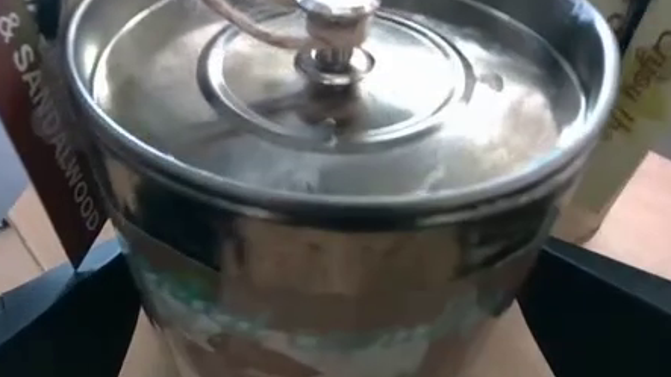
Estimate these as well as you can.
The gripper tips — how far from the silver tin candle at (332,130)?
5.0 centimetres away.
